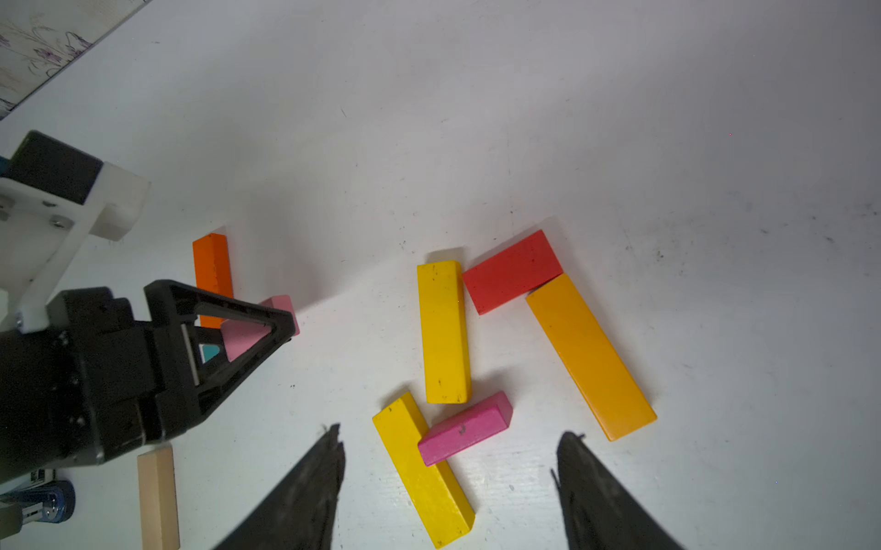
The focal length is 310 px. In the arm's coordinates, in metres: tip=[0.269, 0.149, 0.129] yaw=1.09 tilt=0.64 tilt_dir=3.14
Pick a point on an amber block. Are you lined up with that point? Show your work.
Amber block: pixel (592, 356)
Going straight down, the gripper lands at: (507, 370)
Offset right in the picture: about 0.051 m
Offset up in the picture: about 0.014 m
Picture right, in the arm's axes = (cos(yaw), sin(yaw)) = (cos(1.09), sin(1.09)) = (0.462, 0.887)
Picture up, in the arm's axes = (-sin(yaw), cos(yaw)) = (-0.887, 0.462)
Move = offset right * picture right + offset up * picture up = 0.051 * (0.462, 0.887) + 0.014 * (-0.887, 0.462) = (0.011, 0.052) m
New position = tip + move = (0.269, 0.149) + (0.011, 0.052) = (0.280, 0.201) m
Distance to move = sqrt(0.011^2 + 0.052^2) = 0.053 m
Lined up (within 0.02 m)? 0.053 >= 0.02, so no
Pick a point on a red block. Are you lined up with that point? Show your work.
Red block: pixel (513, 271)
Going straight down, the gripper lands at: (507, 370)
Offset right in the picture: about 0.006 m
Offset up in the picture: about 0.063 m
Picture right, in the arm's axes = (cos(yaw), sin(yaw)) = (cos(1.09), sin(1.09)) = (0.462, 0.887)
Picture up, in the arm's axes = (-sin(yaw), cos(yaw)) = (-0.887, 0.462)
Move = offset right * picture right + offset up * picture up = 0.006 * (0.462, 0.887) + 0.063 * (-0.887, 0.462) = (-0.053, 0.034) m
New position = tip + move = (0.269, 0.149) + (-0.053, 0.034) = (0.216, 0.183) m
Distance to move = sqrt((-0.053)^2 + 0.034^2) = 0.063 m
Lined up (within 0.02 m)? 0.063 >= 0.02, so no
